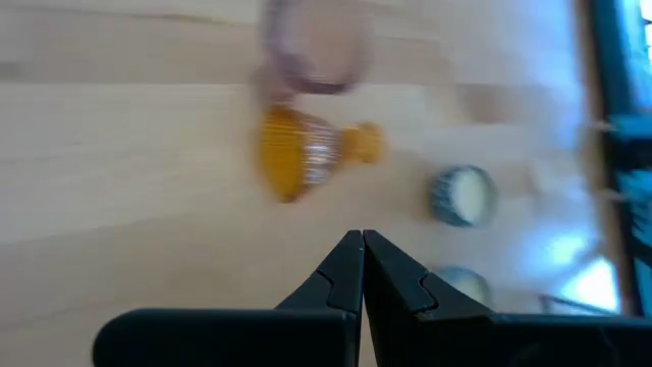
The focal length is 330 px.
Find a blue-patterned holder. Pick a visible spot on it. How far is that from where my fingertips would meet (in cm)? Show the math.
Where the fingertips would meet: at (359, 244), depth ≈ 11.0 cm
Blue-patterned holder: at (442, 205), depth ≈ 31.6 cm
Ahead = object depth − fingertip depth = 31.6 − 11.0 = 20.6 cm
Right of the fingertips ≈ 9.9 cm
Down from the fingertips ≈ -0.1 cm
Distance = √(ahead² + right² + down²) = √(20.6² + 9.9² + (-0.1)²) = 22.9 cm
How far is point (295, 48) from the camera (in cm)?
28.3
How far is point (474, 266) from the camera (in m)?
0.363
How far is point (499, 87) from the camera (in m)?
0.403
